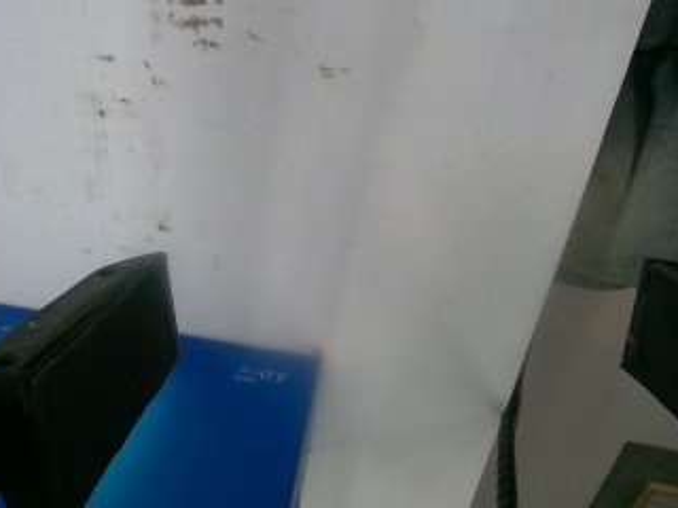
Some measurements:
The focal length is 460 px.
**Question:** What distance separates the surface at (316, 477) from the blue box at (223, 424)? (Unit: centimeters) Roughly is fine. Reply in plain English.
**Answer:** The distance of the surface at (316, 477) from the blue box at (223, 424) is about 15 centimeters.

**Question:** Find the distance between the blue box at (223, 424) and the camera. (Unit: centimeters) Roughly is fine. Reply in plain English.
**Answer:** The depth of the blue box at (223, 424) is 27 centimeters.

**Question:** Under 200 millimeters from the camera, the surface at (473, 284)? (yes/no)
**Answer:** no

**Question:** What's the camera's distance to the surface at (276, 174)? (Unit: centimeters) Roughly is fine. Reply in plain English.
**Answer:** The distance between the lens and the surface at (276, 174) is 28 centimeters.

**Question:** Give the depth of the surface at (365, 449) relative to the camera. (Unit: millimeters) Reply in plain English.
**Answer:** Looking through the camera, the surface at (365, 449) is about 361 millimeters away.

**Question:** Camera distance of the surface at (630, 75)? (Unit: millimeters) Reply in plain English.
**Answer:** The range from the camera to the surface at (630, 75) is 388 millimeters.

